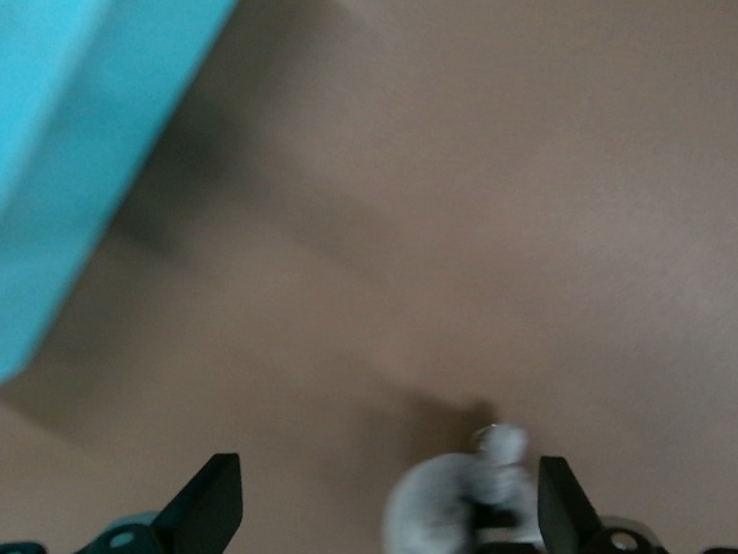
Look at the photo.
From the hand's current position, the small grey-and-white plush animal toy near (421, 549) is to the right.
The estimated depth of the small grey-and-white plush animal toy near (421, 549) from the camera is 29 centimetres.
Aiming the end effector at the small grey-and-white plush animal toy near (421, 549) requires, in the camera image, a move down.
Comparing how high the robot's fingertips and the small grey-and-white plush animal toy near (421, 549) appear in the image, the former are higher.
